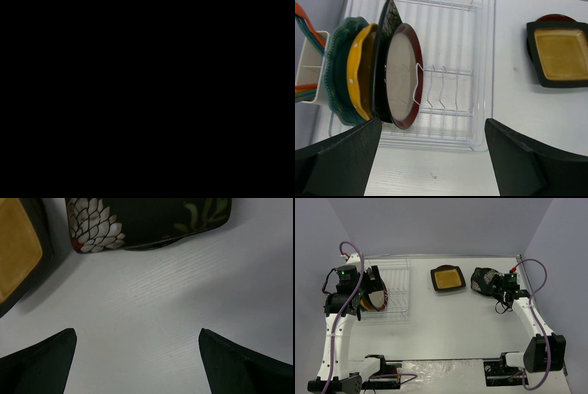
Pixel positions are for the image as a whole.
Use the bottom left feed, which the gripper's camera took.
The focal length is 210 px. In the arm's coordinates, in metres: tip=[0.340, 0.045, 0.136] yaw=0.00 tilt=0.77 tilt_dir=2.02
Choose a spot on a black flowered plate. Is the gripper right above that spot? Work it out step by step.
Black flowered plate: pixel (148, 210)
Where the gripper would land: (177, 302)
Error right in the image ≈ -0.030 m
Error up in the image ≈ 0.111 m
Image right, in the arm's axes = (cos(yaw), sin(yaw)) = (cos(0.00), sin(0.00)) = (1.000, 0.000)
Image up, in the arm's axes = (-sin(yaw), cos(yaw)) = (0.000, 1.000)
Move = error right × image right + error up × image up = -0.030 × (1.000, 0.000) + 0.111 × (0.000, 1.000) = (-0.030, 0.111) m
New position = tip + move = (0.340, 0.045) + (-0.030, 0.111) = (0.310, 0.156) m
Length of the move = √((-0.030)² + 0.111²) = 0.115 m
Lined up (within 0.02 m)? 0.115 ≥ 0.02, so no
